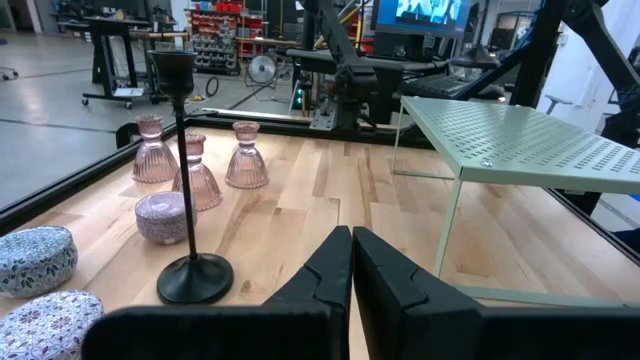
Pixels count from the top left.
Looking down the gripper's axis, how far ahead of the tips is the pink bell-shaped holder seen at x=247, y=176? 0.357 meters
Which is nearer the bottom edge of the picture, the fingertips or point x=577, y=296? point x=577, y=296
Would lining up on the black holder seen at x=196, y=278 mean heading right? no
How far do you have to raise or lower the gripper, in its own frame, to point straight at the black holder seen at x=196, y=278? down by 0.123 meters
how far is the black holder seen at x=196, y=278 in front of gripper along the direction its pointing 0.144 meters
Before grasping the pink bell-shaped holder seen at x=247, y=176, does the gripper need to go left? yes
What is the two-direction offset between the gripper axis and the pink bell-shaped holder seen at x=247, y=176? left by 0.123 meters and down by 0.099 meters
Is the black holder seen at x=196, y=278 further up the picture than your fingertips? no
